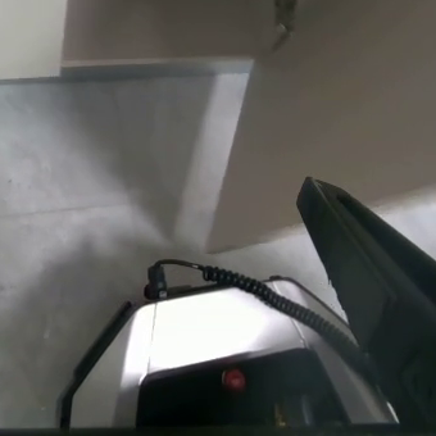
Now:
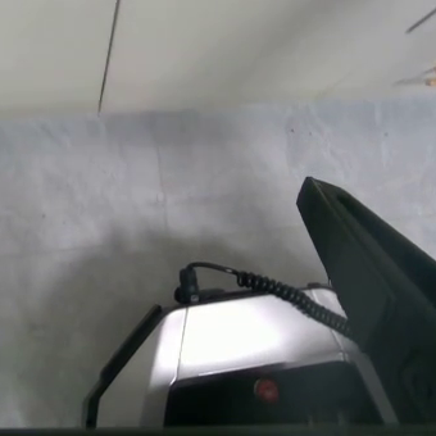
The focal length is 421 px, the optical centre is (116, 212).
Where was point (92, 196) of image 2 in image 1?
[57, 163]
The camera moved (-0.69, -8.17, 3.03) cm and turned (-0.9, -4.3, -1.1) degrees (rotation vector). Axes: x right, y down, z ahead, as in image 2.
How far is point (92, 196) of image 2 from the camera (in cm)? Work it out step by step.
Same point in image 1: (57, 163)
Lens distortion: small
Corrected for the turn = (57, 163) rotated by (0.9, 4.3, 1.1) degrees = (90, 156)
Shift in y = 156 - 196 = -40 px
Pixels from centre = 156 - 212 = -56 px
Depth = (focal length * move down - pixels from centre * move ahead) / shift = (421 * (-8.17) - (-56) * 3.03) / (-40) = (-3439.57 - (-169.68)) / (-40) = -3269.89 / (-40) = 81.7 cm
